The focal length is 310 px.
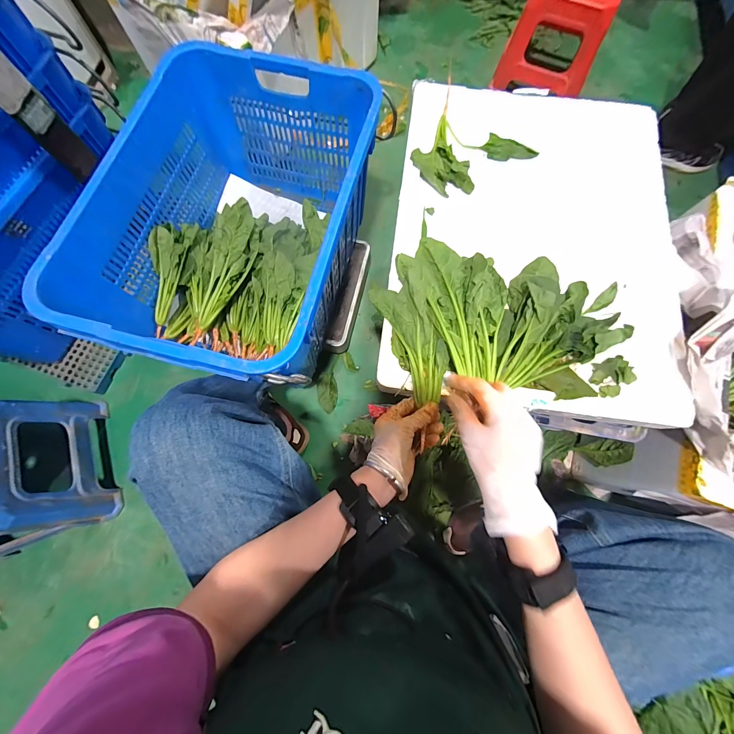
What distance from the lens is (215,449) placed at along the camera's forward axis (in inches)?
12.39

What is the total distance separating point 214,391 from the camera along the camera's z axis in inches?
17.56

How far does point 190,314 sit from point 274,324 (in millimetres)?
224

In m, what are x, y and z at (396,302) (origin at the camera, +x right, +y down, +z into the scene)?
(0.043, -0.093, 0.454)

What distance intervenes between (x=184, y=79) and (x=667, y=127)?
1.444 m

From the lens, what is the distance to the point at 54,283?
1.582 ft

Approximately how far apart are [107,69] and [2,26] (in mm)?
811

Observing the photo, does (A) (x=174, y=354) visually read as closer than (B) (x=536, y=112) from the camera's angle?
Yes

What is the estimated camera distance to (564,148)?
583mm

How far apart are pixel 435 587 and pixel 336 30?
1268mm

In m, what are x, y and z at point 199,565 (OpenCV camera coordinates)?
(-0.174, 0.207, 0.326)

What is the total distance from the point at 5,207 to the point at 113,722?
0.800 m

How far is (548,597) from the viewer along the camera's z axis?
10.32 inches

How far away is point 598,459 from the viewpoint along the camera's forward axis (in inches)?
26.33

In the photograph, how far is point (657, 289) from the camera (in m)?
0.507

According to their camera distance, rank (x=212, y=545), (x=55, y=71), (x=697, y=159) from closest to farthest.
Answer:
(x=212, y=545)
(x=55, y=71)
(x=697, y=159)

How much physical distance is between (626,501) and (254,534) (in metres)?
0.849

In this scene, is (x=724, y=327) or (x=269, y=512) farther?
(x=724, y=327)

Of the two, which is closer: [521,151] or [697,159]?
[521,151]

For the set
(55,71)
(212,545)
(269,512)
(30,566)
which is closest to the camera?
(212,545)

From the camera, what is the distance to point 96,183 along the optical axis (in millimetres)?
511

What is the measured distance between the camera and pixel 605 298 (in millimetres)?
513

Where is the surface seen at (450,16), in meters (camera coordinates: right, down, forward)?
(0.334, -1.408, 1.262)
